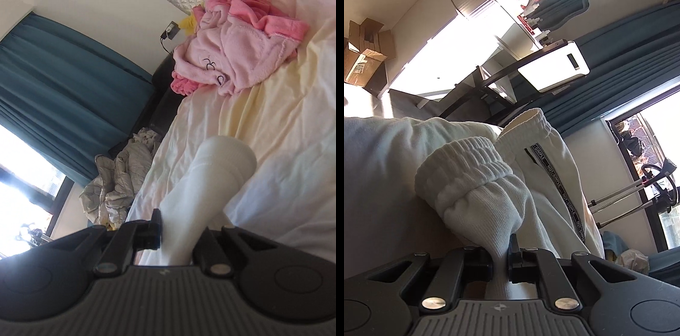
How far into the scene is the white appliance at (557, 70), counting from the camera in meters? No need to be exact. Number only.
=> 1.2
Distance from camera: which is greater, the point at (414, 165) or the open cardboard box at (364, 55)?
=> open cardboard box at (364, 55)
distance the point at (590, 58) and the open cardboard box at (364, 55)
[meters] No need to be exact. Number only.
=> 1.6
